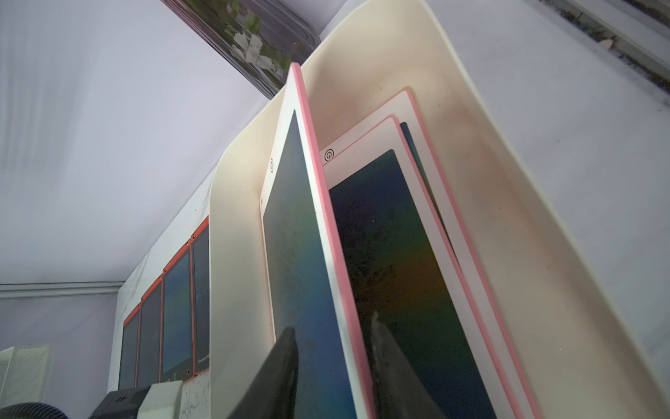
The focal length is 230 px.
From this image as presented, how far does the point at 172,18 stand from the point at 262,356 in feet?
1.250

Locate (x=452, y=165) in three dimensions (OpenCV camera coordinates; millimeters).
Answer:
(90, -27, 174)

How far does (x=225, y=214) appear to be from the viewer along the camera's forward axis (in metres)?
0.261

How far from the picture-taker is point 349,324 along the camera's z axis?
0.273 feet

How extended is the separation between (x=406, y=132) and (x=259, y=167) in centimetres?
16.3

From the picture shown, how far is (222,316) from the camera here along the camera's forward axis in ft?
0.734

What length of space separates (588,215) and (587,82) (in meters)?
0.075

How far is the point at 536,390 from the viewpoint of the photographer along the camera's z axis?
12.7cm

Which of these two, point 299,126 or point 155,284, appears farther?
point 155,284

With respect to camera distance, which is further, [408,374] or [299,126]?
[299,126]

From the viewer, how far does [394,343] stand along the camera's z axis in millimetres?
82

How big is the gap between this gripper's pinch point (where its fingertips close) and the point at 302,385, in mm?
52

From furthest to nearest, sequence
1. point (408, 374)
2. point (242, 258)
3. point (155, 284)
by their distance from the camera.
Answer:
point (155, 284), point (242, 258), point (408, 374)

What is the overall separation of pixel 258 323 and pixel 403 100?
240 millimetres

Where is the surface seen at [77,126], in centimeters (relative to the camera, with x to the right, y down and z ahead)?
(-39.1, -11.2, 36.2)

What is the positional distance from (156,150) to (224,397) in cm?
41.2

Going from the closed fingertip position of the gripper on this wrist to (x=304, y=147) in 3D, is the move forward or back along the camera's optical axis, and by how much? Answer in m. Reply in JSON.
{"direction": "forward", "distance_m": 0.031}

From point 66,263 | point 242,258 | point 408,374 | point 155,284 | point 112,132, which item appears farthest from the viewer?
point 66,263

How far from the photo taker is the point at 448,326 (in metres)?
0.151

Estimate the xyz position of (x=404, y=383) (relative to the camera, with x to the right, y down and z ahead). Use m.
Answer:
(0.020, 0.046, 0.065)

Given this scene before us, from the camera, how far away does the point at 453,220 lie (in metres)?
0.164

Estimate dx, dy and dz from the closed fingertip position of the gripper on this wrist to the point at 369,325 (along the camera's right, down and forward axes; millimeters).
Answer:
(30, 37, 88)

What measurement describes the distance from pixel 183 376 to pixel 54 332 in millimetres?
623

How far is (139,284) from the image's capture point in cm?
64.4

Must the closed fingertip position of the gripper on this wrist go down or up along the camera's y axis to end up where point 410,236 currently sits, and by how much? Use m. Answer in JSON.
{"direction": "up", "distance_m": 0.028}

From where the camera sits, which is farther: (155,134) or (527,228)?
(155,134)

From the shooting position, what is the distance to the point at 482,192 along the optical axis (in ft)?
0.529
